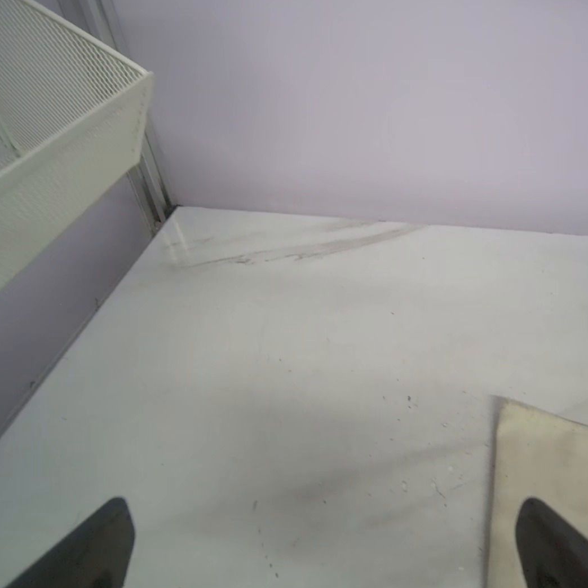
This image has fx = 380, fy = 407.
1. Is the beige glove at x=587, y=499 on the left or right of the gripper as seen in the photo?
right
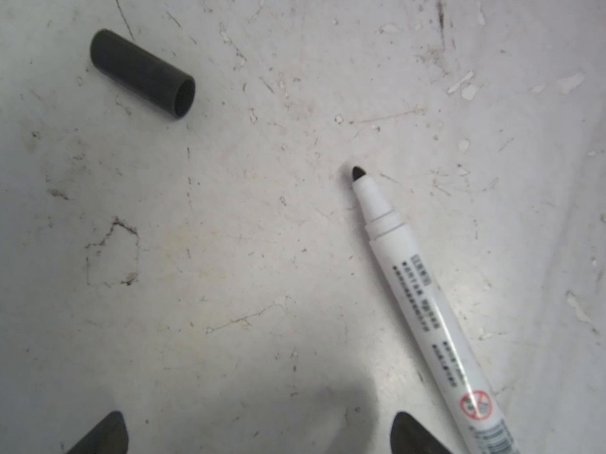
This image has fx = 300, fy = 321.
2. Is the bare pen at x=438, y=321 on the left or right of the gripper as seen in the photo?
right
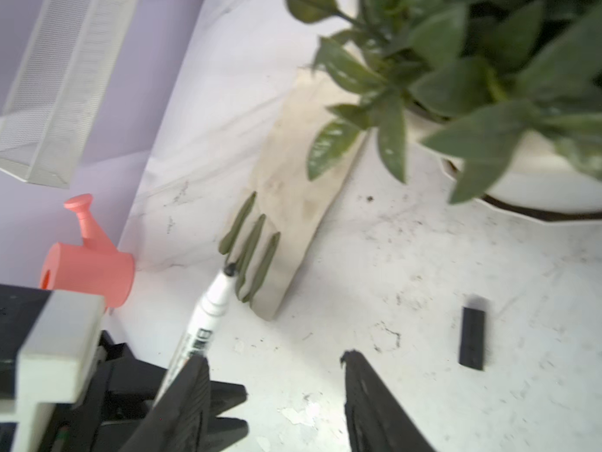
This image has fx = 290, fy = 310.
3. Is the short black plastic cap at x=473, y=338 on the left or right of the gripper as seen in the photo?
right
